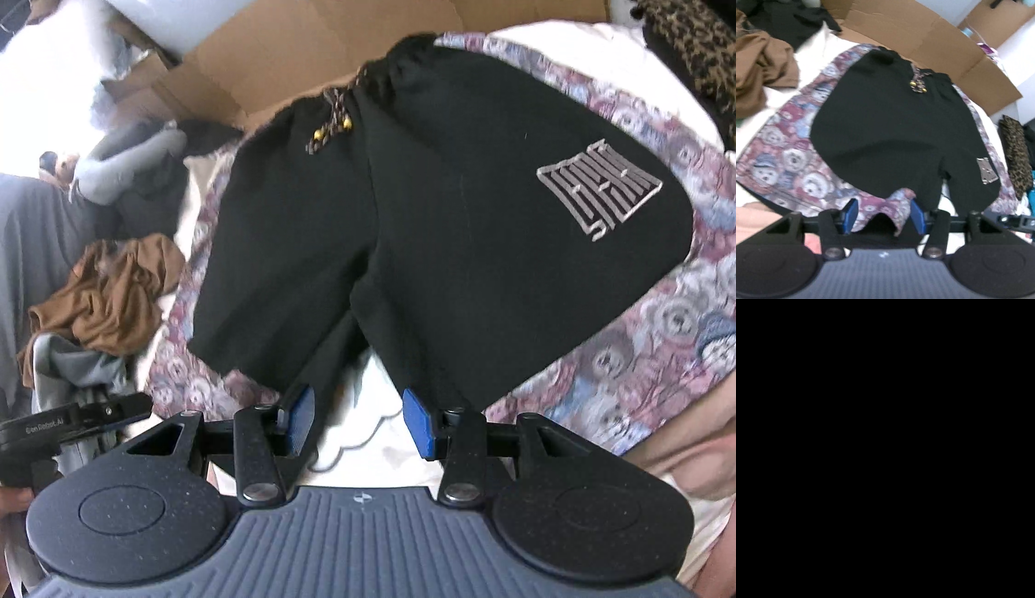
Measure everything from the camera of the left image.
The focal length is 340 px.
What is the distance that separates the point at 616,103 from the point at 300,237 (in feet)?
1.223

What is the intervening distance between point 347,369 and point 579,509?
0.237 metres

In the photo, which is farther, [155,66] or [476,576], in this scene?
[155,66]

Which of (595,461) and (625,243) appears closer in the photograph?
(595,461)

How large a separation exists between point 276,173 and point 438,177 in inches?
9.00

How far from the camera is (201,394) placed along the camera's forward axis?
36.5 cm

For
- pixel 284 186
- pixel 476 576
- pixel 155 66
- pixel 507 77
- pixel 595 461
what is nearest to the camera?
pixel 476 576

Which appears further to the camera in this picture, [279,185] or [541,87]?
[279,185]

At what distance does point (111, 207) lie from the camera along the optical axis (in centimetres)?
54.7

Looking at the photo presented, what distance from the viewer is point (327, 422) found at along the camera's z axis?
0.266 m

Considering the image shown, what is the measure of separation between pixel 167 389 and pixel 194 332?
9.5 centimetres

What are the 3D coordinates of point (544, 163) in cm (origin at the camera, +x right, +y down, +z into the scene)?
(15.6, -12.9, 24.7)

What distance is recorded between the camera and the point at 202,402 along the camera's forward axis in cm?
35.9

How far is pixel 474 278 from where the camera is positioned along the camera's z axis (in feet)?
0.815

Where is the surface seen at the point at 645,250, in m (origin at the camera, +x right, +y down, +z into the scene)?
(0.204, -0.044, 0.183)

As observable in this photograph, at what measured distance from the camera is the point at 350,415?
0.258 meters

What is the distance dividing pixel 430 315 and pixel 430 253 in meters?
0.052

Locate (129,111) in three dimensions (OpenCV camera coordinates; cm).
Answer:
(-58.7, -49.5, 58.0)

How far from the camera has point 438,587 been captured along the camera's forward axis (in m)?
0.036

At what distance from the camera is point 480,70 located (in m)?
0.311

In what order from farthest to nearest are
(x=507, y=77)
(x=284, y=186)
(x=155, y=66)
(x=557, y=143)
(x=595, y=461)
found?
1. (x=155, y=66)
2. (x=284, y=186)
3. (x=507, y=77)
4. (x=557, y=143)
5. (x=595, y=461)

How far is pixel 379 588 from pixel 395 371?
20.9 cm

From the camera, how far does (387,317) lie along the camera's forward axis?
265 millimetres
